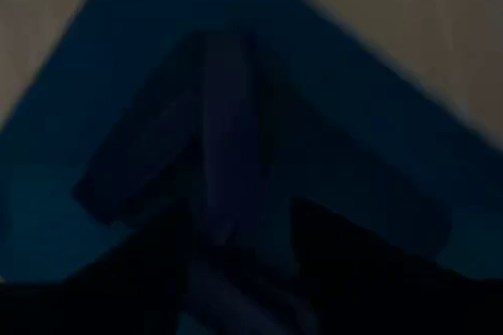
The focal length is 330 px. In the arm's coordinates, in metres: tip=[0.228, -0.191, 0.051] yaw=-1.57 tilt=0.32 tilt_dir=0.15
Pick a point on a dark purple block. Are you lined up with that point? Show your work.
Dark purple block: pixel (225, 136)
Going straight down, the gripper lands at: (236, 189)
Error right in the image ≈ -0.005 m
Error up in the image ≈ 0.025 m
Image right, in the arm's axes = (cos(yaw), sin(yaw)) = (cos(-1.57), sin(-1.57)) = (0.001, -1.000)
Image up, in the arm's axes = (-sin(yaw), cos(yaw)) = (1.000, 0.001)
Move = error right × image right + error up × image up = -0.005 × (0.001, -1.000) + 0.025 × (1.000, 0.001) = (0.025, 0.005) m
New position = tip + move = (0.228, -0.191) + (0.025, 0.005) = (0.253, -0.186) m
Length of the move = √(0.025² + 0.005²) = 0.025 m
Lined up (within 0.02 m)? 0.025 ≥ 0.02, so no
